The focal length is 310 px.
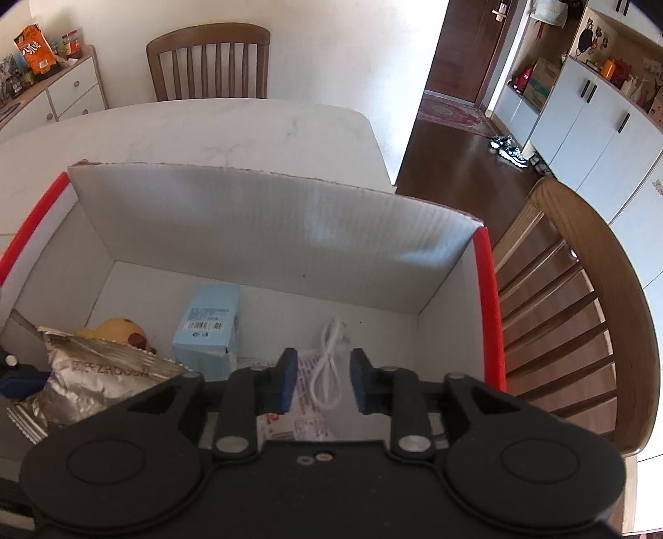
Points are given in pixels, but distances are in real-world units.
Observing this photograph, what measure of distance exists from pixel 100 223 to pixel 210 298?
0.394ft

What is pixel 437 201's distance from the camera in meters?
1.497

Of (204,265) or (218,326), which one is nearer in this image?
(218,326)

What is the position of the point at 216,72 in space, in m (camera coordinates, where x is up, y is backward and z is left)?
(0.757, -0.867, 0.385)

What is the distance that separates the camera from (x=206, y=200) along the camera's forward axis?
0.563 ft

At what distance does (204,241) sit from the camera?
0.662 feet

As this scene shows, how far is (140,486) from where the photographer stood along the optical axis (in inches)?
1.48

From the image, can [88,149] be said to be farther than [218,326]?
Yes

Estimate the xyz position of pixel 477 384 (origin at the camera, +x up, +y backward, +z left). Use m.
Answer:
(-0.030, -0.081, -0.046)

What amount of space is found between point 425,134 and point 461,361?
2118 mm

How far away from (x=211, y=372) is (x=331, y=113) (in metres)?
0.400

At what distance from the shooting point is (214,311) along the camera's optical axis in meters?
0.175

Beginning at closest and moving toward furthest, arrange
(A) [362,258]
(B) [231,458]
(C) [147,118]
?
(B) [231,458]
(A) [362,258]
(C) [147,118]

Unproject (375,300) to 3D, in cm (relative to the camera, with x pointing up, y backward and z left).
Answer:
(-1.2, -23.2, -3.8)

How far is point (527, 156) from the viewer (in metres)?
1.870

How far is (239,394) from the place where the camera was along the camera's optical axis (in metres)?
0.078

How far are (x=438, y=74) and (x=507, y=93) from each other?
635 millimetres

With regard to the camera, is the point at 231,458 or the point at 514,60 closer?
the point at 231,458

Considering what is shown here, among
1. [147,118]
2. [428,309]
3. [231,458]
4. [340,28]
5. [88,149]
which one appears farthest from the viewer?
[340,28]

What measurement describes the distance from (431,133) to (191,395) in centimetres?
224.2

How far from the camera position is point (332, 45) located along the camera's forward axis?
81.9 centimetres

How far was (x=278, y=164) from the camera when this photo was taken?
12.97 inches
